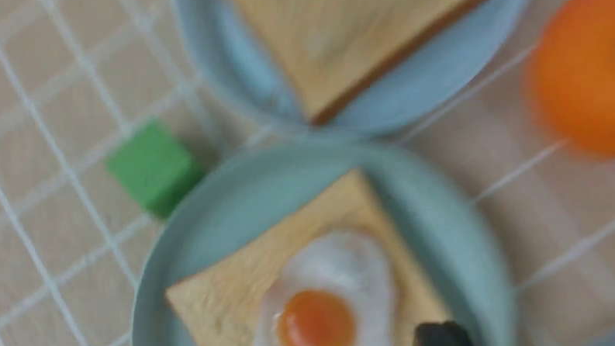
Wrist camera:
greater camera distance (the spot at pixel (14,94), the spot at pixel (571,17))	The spot at pixel (14,94).
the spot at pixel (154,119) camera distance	35.7 centimetres.
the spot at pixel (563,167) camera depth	35.7 centimetres.
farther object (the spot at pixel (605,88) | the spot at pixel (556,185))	The spot at pixel (556,185).
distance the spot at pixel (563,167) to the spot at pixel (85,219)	25.5 centimetres.
